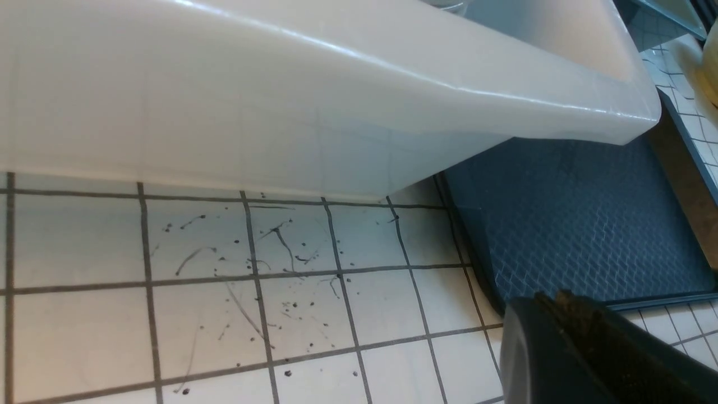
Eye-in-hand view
### Out of point column 310, row 99 and point column 18, row 198, which is closer in?
point column 310, row 99

### checking depth order, point column 329, row 93 or point column 371, row 303 nearer the camera?
point column 329, row 93

### the depth at point column 327, row 226 (inches)? Number only.
11.2

### Camera-to-point column 649, row 42 range (inches)? Number only.
25.0

### Could you estimate how far point column 302, row 309 is from the camera (inches)? Number only.
9.9

### how far is it point column 649, row 42 to point column 371, row 303
Measure in inches. Number only.
22.3

